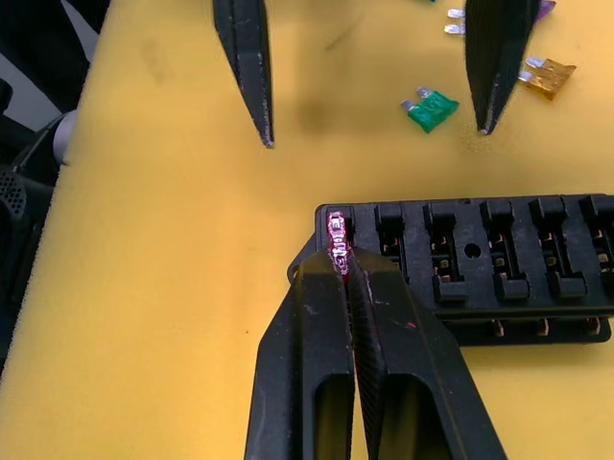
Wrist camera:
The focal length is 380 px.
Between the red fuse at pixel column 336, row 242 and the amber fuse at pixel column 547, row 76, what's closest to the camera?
red fuse
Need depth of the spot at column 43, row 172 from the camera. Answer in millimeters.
315
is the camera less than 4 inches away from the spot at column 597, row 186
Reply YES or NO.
NO
